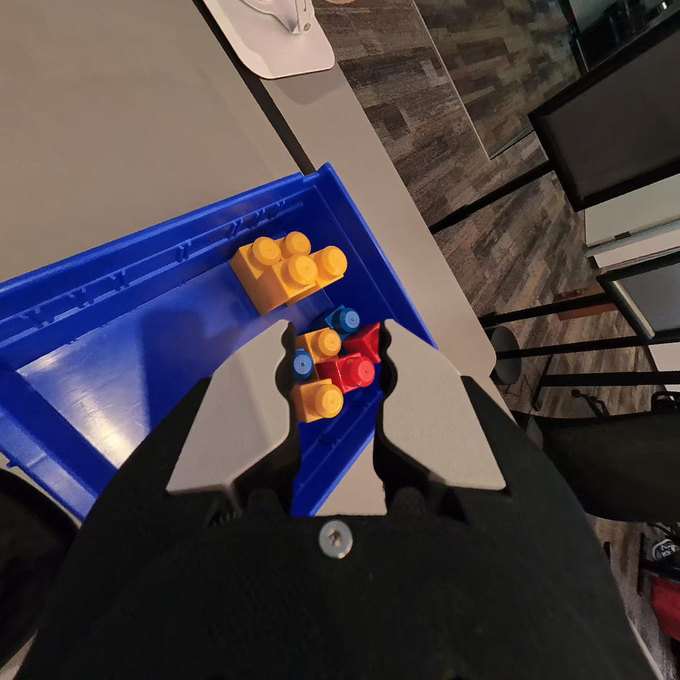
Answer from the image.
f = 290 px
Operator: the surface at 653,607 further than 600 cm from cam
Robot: No
